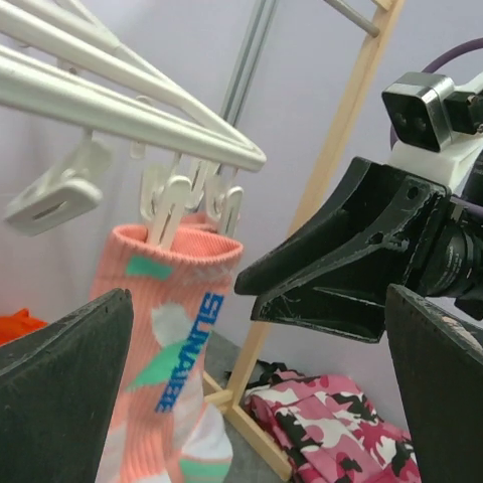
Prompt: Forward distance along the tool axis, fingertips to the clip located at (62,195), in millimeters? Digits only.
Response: 39

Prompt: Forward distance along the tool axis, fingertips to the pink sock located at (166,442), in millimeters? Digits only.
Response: 6

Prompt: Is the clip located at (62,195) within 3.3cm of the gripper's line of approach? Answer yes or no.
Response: no

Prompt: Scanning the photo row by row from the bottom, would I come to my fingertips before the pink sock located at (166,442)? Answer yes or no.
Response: no

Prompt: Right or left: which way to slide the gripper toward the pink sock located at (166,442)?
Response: left

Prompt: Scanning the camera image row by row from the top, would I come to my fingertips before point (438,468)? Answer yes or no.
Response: yes

